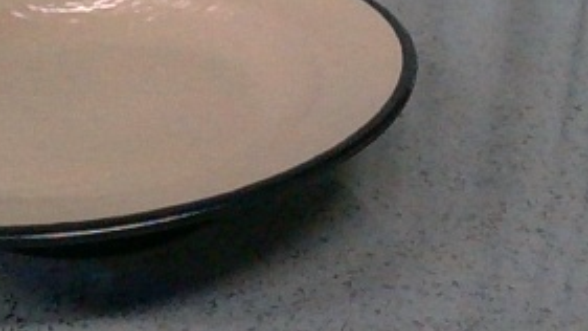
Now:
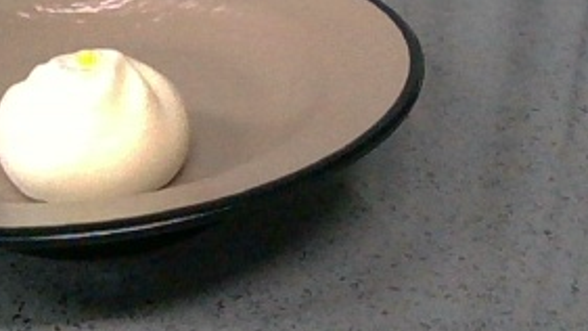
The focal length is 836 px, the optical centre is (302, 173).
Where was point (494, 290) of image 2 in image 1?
[487, 288]
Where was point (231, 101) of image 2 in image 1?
[224, 100]
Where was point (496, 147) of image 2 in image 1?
[490, 146]
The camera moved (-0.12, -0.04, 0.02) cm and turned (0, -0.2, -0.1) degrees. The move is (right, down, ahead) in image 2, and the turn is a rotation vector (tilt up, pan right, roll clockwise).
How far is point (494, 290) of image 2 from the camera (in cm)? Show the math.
Match in image 1: (487, 288)
Lens distortion: small
With the camera's turn undone = (487, 288) rotated by (0, 0.2, 0.1) degrees = (490, 288)
Disparity in x = 490 − 494 = -4 px, too small to triangulate
Depth by eye ≈ 24.8 cm
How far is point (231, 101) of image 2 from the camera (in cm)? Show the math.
Match in image 1: (224, 100)
Lens distortion: small
With the camera's turn undone = (224, 100) rotated by (0, 0.2, 0.1) degrees = (227, 100)
Disparity in x = 227 − 231 = -4 px, too small to triangulate
Depth by eye ≈ 31.9 cm
